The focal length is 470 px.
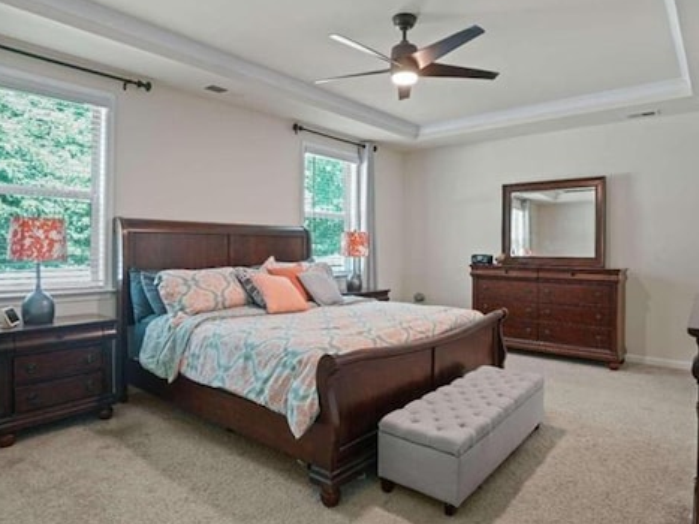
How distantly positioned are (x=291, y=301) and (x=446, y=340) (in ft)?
4.32

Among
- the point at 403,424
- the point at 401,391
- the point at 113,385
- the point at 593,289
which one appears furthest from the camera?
the point at 593,289

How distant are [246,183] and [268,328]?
90.3 inches

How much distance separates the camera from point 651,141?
484 centimetres

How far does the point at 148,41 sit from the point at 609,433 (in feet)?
13.6

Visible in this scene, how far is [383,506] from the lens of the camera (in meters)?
2.28

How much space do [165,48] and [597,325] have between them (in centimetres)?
466

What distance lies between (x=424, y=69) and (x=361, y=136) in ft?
9.18

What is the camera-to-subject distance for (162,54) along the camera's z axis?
11.3 ft

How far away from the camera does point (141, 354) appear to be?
3.53 meters

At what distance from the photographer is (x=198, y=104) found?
440cm

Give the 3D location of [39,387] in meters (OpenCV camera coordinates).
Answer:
(-1.98, 0.80, 3.10)

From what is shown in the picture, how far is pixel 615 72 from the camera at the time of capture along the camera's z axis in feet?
13.1

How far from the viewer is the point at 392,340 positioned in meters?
2.78

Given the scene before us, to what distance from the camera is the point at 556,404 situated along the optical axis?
3632 millimetres

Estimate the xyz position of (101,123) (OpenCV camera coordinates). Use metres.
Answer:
(-2.00, -1.12, 3.83)

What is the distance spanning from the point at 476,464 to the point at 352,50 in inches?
119

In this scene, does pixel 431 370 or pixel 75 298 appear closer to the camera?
pixel 431 370

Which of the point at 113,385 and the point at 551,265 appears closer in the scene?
the point at 113,385

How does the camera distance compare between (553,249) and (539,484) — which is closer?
(539,484)

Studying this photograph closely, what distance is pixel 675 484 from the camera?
7.95ft

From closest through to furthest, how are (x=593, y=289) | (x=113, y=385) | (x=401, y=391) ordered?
(x=401, y=391) < (x=113, y=385) < (x=593, y=289)

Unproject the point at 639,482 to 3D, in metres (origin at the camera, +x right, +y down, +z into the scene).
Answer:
(1.53, 1.16, 2.45)
